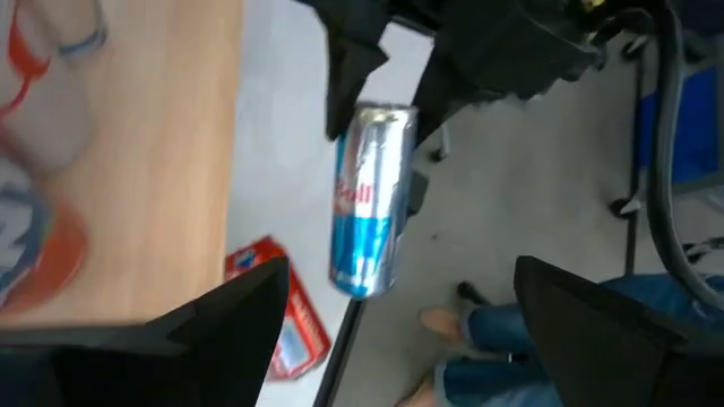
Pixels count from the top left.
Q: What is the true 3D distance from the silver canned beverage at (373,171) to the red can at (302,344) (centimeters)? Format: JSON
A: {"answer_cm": 17.0}
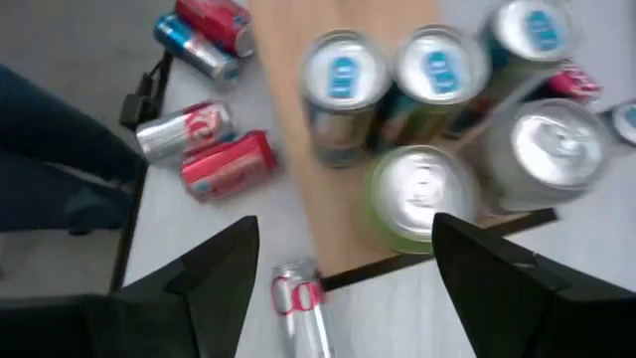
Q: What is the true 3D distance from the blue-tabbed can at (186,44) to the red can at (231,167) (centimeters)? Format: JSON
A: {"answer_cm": 20.2}
